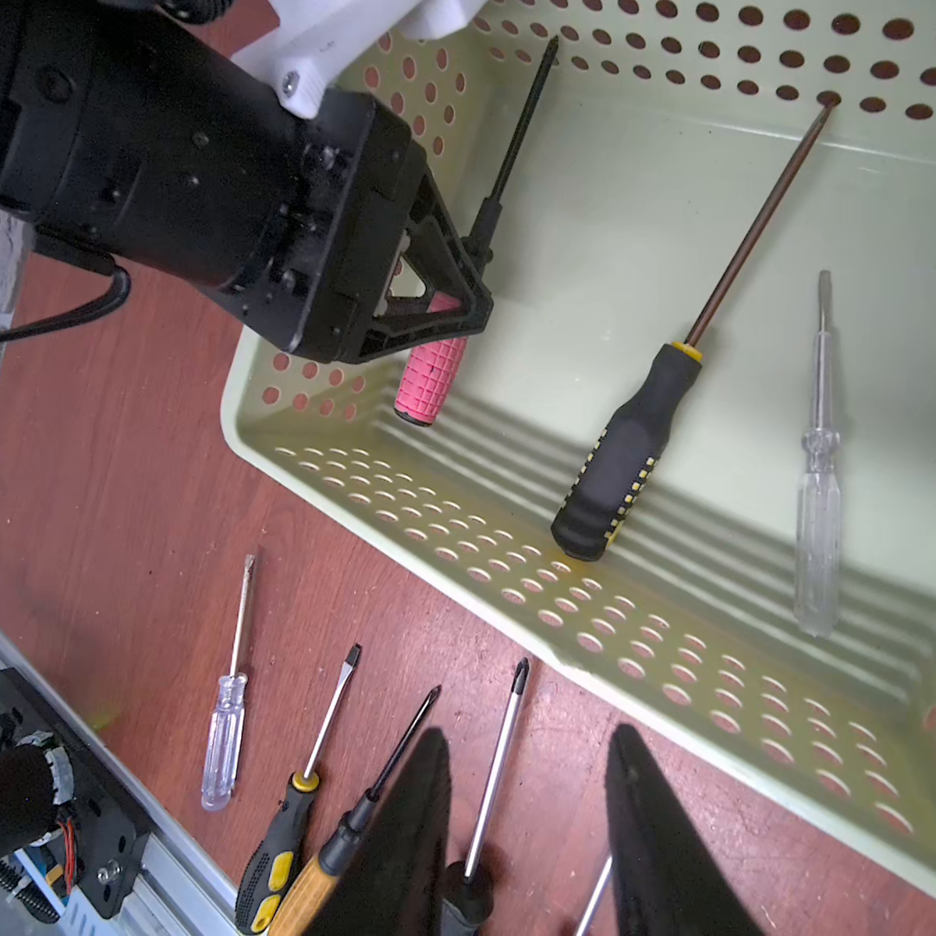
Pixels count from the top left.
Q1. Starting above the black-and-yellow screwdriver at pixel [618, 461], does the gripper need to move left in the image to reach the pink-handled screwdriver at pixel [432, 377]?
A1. Yes.

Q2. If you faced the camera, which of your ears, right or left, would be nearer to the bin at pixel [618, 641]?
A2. Left.

